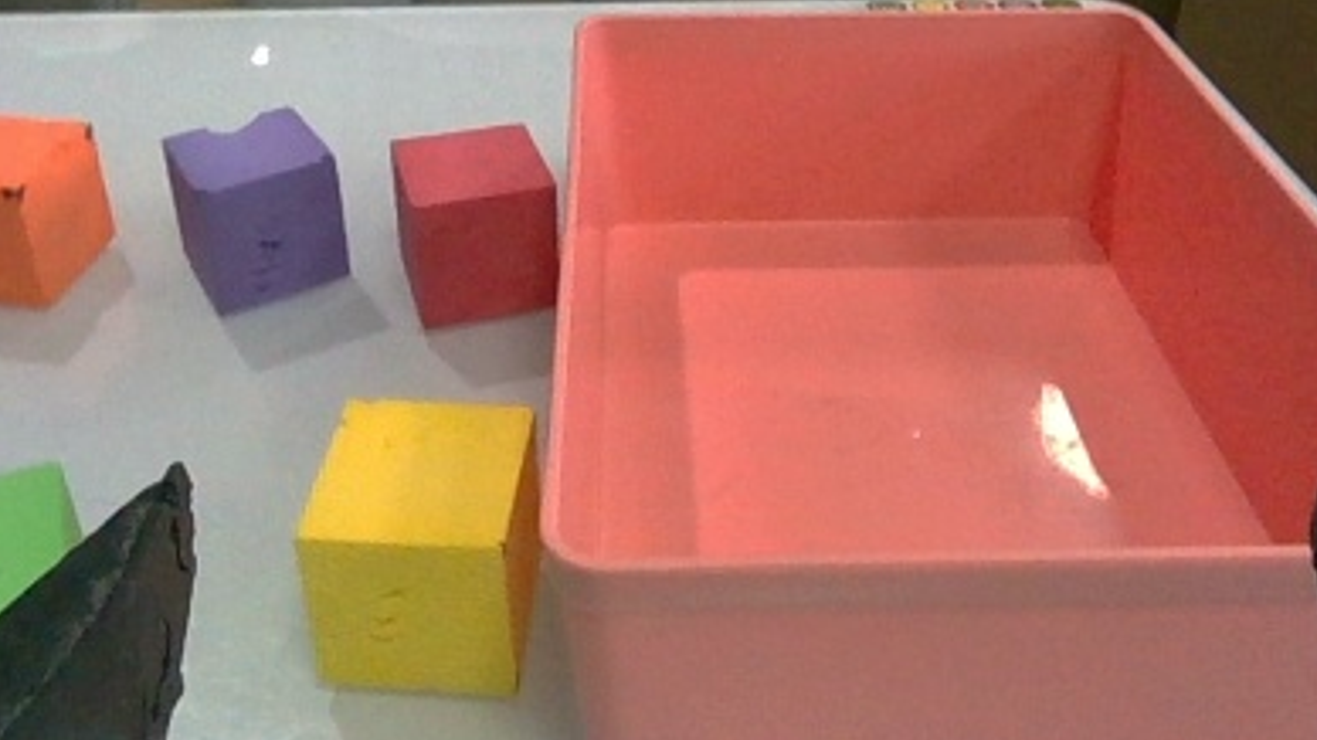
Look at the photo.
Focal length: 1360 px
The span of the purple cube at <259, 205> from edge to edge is 7.0 cm.
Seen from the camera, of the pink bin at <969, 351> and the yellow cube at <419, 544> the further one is the pink bin.
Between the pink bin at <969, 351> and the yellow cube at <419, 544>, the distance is 26.8 cm.
